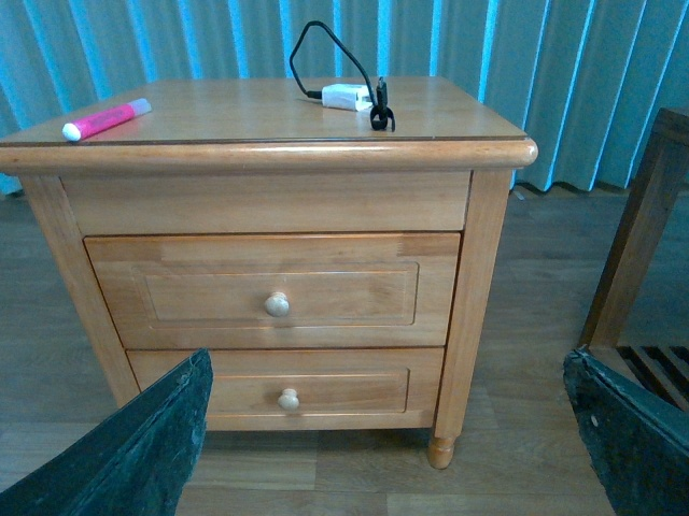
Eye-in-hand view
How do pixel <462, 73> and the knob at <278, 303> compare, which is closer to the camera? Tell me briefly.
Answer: The knob at <278, 303> is nearer the lens.
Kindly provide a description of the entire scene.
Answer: A light wooden cabinet with drawers stands on a greyish plank floor in front of a teal curtain, with a pink cylindrical item and a white object with a dark cord resting on its top. Part of a darker wooden piece of furniture is visible at the right. Two dark, textured gripper fingers extend into view from the lower corners.
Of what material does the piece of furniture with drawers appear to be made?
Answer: It appears to be made of wood.
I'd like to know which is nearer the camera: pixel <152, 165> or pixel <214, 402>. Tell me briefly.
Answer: Pixel <152, 165>.
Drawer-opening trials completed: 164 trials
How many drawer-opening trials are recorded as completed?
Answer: The record states that 164 trials have been completed.
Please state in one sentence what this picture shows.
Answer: The picture shows a wooden cabinet with a few small items on its top, viewed between two dark gripper fingers.
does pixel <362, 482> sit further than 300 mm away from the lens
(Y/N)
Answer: Y.
